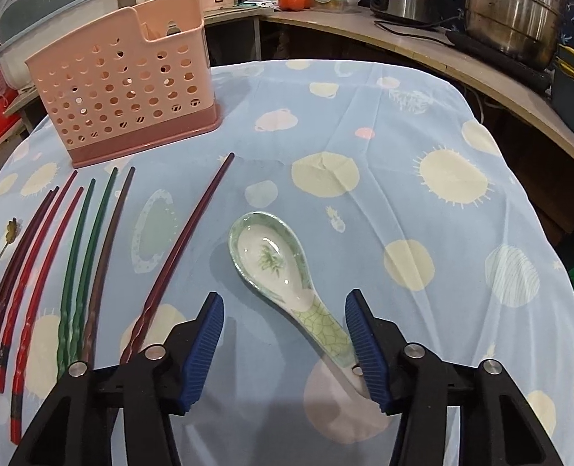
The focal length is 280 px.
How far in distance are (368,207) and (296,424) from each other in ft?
0.454

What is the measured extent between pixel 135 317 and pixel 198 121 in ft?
0.632

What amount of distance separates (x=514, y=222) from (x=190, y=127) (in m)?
0.300

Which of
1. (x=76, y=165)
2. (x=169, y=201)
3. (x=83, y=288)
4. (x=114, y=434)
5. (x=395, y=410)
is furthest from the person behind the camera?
(x=76, y=165)

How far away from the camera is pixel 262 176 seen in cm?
20.7

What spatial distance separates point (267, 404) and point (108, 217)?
183 millimetres

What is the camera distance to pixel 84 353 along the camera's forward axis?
124 mm

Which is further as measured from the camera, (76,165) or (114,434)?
(76,165)

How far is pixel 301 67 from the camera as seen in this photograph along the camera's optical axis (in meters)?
0.330

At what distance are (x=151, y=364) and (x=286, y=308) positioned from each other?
0.080 m

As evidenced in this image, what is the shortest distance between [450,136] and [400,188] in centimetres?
10.5

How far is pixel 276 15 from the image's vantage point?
26.32 inches

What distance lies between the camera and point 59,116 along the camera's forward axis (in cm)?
19.6

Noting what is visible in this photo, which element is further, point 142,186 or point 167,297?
point 142,186

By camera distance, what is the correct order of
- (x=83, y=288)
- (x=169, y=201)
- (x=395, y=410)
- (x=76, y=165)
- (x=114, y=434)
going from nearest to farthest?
(x=395, y=410) → (x=114, y=434) → (x=83, y=288) → (x=169, y=201) → (x=76, y=165)

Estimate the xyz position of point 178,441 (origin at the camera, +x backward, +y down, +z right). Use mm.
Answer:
(-99, 101, -52)

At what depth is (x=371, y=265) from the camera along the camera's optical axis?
0.155 m

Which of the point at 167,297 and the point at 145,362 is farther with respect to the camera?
the point at 167,297

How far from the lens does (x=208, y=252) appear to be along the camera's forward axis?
168mm

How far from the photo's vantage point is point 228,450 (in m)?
0.097

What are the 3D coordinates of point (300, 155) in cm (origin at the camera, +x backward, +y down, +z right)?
(-22.1, -6.3, 1.1)

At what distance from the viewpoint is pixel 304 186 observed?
0.646 feet

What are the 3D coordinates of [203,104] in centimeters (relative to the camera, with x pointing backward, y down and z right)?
(-23.9, -12.3, -8.0)
